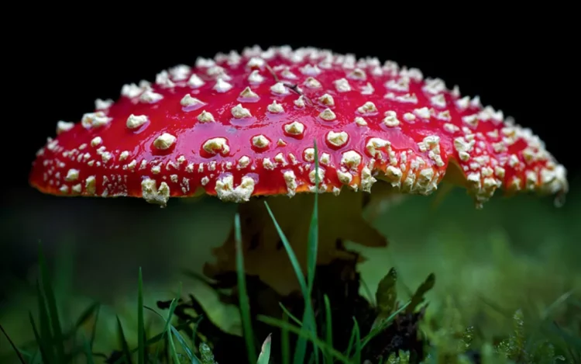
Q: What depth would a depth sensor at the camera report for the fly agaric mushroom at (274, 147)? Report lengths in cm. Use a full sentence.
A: The fly agaric mushroom at (274, 147) appears at a camera distance of 19.5 centimetres.
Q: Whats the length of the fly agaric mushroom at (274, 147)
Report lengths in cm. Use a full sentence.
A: Physically, the fly agaric mushroom at (274, 147) is about 13.0 centimetres in length.
